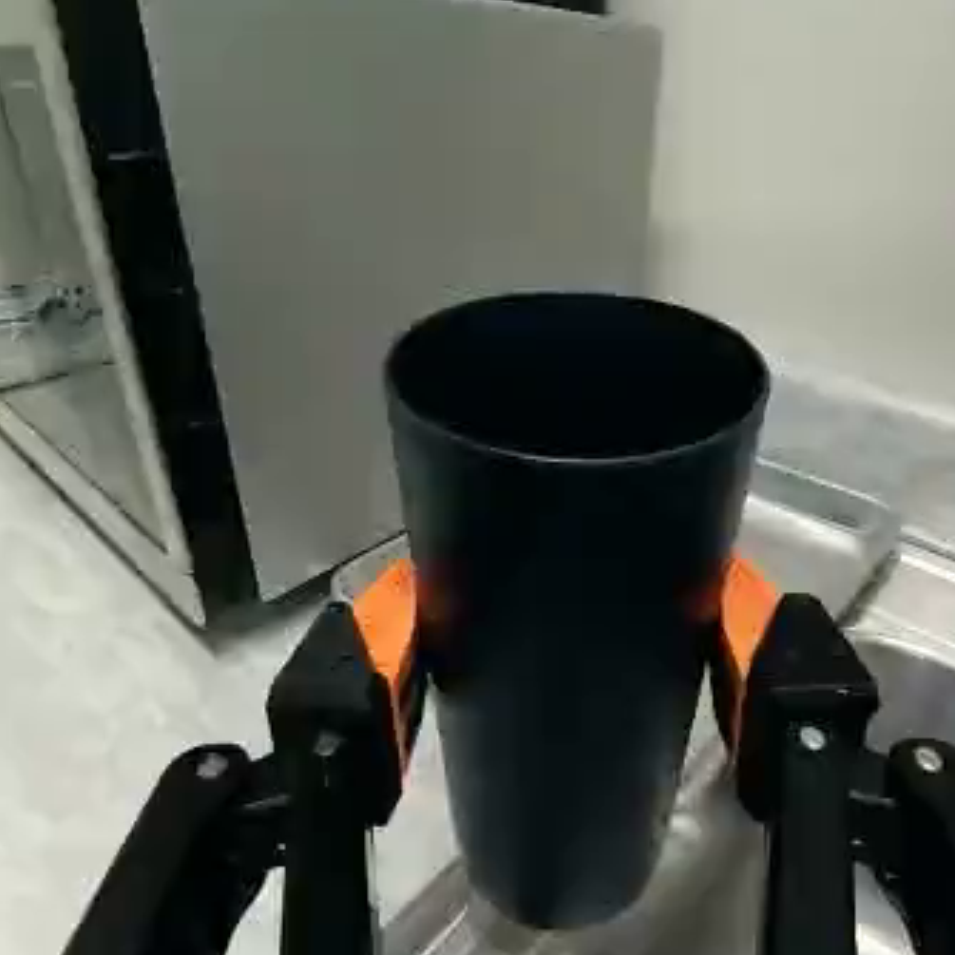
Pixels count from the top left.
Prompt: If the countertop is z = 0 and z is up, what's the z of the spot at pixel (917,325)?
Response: about 5 inches

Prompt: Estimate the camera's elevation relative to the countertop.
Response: about 11 inches

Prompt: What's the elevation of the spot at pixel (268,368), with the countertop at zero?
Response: about 6 inches

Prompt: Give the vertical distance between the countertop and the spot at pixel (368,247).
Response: about 8 inches

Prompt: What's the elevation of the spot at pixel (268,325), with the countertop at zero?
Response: about 7 inches

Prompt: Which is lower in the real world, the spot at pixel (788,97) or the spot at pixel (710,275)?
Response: the spot at pixel (710,275)

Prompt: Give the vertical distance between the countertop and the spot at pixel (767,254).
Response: about 6 inches

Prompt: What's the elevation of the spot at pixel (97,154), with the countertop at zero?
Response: about 10 inches

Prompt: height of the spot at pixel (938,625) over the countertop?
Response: about 0 inches

